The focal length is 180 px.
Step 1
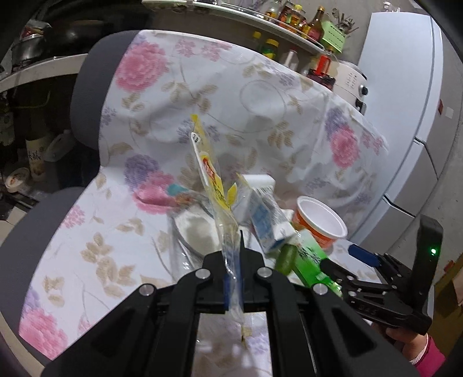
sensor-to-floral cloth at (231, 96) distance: 279 millimetres
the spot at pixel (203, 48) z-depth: 249 millimetres
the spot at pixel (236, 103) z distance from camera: 285 millimetres
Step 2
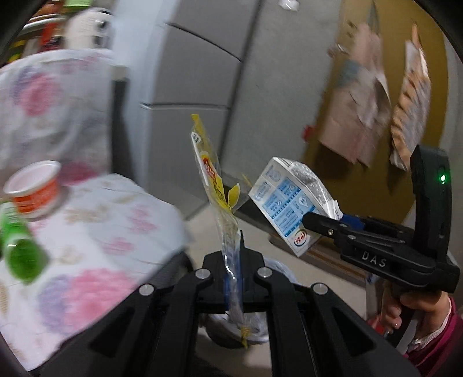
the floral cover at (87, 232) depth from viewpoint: 209 millimetres
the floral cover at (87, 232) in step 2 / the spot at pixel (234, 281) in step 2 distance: 264 millimetres
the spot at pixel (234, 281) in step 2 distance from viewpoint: 77 millimetres
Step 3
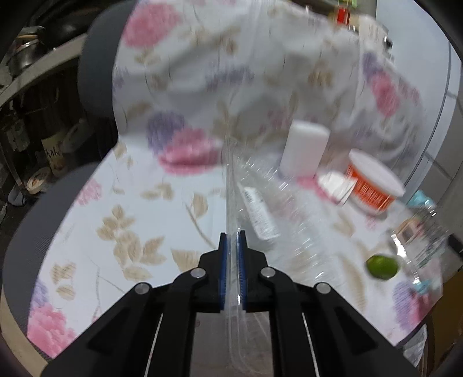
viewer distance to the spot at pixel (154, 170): 277 millimetres
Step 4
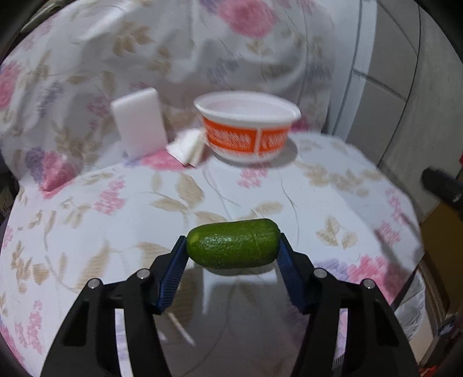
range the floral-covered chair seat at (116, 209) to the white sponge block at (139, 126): 129 millimetres
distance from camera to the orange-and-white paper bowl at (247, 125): 184 millimetres
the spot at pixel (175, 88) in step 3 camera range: 235 millimetres
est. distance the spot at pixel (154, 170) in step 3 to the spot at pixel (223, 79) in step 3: 183 millimetres
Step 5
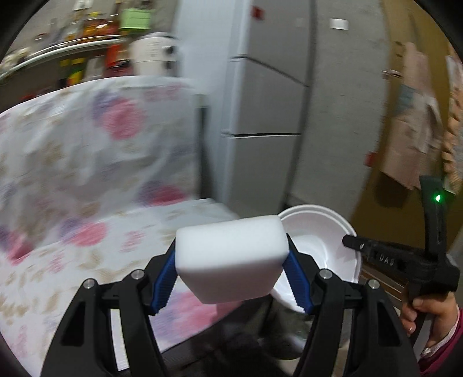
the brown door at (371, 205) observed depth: 702 millimetres
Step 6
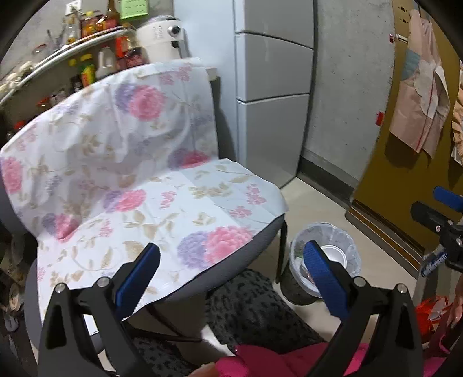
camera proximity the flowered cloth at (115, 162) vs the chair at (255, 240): the chair
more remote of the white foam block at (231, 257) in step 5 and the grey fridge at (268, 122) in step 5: the grey fridge
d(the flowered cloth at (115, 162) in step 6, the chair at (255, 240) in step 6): 430 millimetres
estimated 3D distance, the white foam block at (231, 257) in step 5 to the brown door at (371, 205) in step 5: 941 millimetres
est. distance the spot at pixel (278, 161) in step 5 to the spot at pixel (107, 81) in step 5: 763 millimetres
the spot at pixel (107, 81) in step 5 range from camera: 299 millimetres
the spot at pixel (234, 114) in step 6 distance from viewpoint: 657 millimetres
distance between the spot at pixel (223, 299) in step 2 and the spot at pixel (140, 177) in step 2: 607 millimetres
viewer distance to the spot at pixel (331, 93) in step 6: 770 millimetres
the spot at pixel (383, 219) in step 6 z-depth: 812 millimetres
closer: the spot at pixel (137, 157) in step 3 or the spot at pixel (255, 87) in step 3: the spot at pixel (255, 87) in step 3
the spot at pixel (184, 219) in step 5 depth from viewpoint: 405 millimetres
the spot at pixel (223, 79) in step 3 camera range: 228 millimetres
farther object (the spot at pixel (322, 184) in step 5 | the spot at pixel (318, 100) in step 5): the spot at pixel (322, 184) in step 5
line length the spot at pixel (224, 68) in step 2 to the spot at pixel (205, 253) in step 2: 855 millimetres
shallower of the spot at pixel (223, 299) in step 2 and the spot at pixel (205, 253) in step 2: the spot at pixel (223, 299) in step 2
